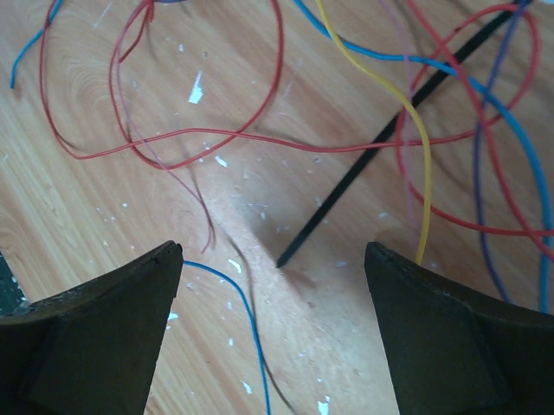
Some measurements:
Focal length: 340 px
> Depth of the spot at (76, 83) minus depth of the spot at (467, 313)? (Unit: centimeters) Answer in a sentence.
The spot at (76, 83) sits 15.4 cm further back.
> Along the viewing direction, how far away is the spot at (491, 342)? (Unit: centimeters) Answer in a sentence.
The spot at (491, 342) sits about 6.7 cm away.
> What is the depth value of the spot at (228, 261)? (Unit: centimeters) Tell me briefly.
Close to 18.5 cm.
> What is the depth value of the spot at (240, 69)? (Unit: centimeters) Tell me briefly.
Somewhere near 17.5 cm.
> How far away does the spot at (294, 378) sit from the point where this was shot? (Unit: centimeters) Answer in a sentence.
I'd estimate 17.2 cm.
